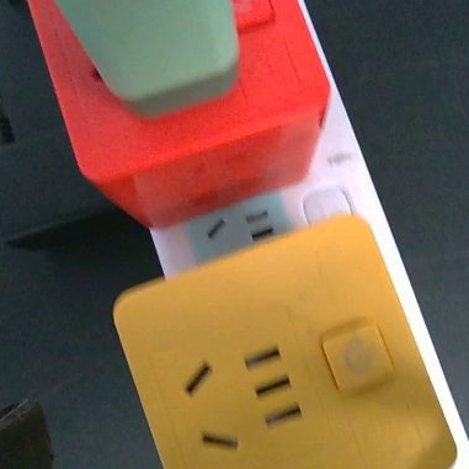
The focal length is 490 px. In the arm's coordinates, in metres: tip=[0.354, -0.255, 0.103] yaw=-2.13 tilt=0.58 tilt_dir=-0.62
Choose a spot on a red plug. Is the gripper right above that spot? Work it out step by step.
Red plug: at (204, 128)
Going straight down, the gripper lands at: (270, 430)
Gap right in the picture ≈ -0.014 m
Gap up in the picture ≈ 0.064 m
Picture right, in the arm's axes = (cos(yaw), sin(yaw)) = (cos(-2.13), sin(-2.13)) = (-0.531, -0.848)
Picture up, in the arm's axes = (-sin(yaw), cos(yaw)) = (0.848, -0.531)
Move = gap right · picture right + gap up · picture up = -0.014 · (-0.531, -0.848) + 0.064 · (0.848, -0.531) = (0.062, -0.022) m
New position = tip + move = (0.354, -0.255) + (0.062, -0.022) = (0.416, -0.277) m
Distance to move = √(0.062² + (-0.022)²) = 0.066 m
Lined up (within 0.02 m)? 0.066 ≥ 0.02, so no
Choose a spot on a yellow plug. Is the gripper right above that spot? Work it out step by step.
Yellow plug: at (287, 382)
Going straight down, the gripper lands at: (270, 430)
Gap right in the picture ≈ 0.003 m
Gap up in the picture ≈ 0.010 m
Picture right, in the arm's axes = (cos(yaw), sin(yaw)) = (cos(-2.13), sin(-2.13)) = (-0.531, -0.848)
Picture up, in the arm's axes = (-sin(yaw), cos(yaw)) = (0.848, -0.531)
Move = gap right · picture right + gap up · picture up = 0.003 · (-0.531, -0.848) + 0.010 · (0.848, -0.531) = (0.007, -0.008) m
New position = tip + move = (0.354, -0.255) + (0.007, -0.008) = (0.361, -0.263) m
Distance to move = √(0.007² + (-0.008)²) = 0.011 m
Lined up (within 0.02 m)? 0.011 < 0.02, so yes
